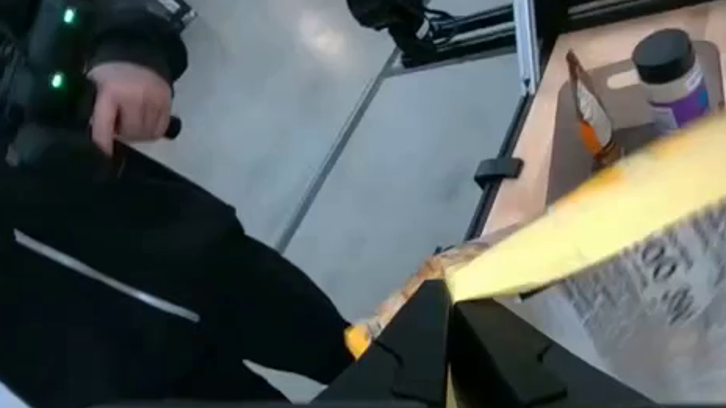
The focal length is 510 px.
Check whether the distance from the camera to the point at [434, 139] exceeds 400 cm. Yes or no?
No.
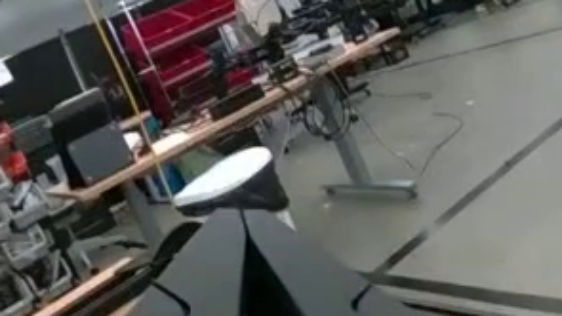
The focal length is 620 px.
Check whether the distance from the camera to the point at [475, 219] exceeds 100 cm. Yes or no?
Yes.
